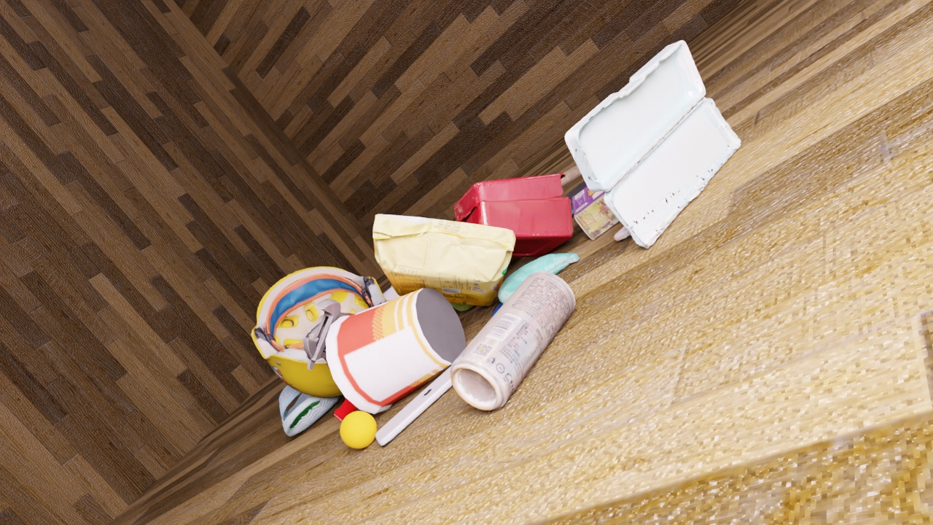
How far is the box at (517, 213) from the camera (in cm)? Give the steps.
Edge pixels: (454, 217), (572, 217)
True size ~ 15.6 cm
Size in the image = 572 - 454 = 118 px
Focal length ~ 670 px
Depth = focal length * true size / size in the image = 670 * 15.6 / 118 = 88.6 cm
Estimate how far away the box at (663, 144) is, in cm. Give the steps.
Edge pixels: (587, 187), (705, 88)
True size ~ 15.2 cm
Size in the image = sqrt((705 - 587)**2 + (187 - 88)**2) = 154 px
Depth = focal length * true size / size in the image = 670 * 15.2 / 154 = 66.1 cm
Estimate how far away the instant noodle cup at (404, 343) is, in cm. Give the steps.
Edge pixels: (331, 375), (462, 328)
True size ~ 16.4 cm
Size in the image = sqrt((462 - 331)**2 + (375 - 328)**2) = 139 px
Depth = focal length * true size / size in the image = 670 * 16.4 / 139 = 79.1 cm
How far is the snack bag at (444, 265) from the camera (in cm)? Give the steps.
Edge pixels: (373, 244), (509, 264)
True size ~ 17.1 cm
Size in the image = sqrt((509 - 373)**2 + (264 - 244)**2) = 137 px
Depth = focal length * true size / size in the image = 670 * 17.1 / 137 = 83.6 cm
